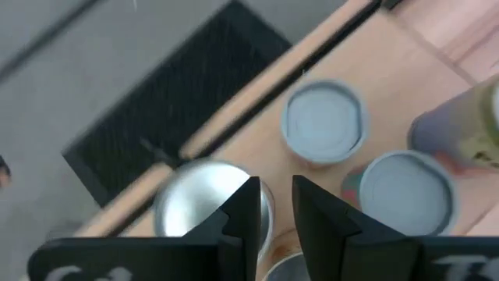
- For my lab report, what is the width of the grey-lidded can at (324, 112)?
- Roughly 6.4 cm
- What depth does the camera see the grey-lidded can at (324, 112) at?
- Roughly 19.2 cm
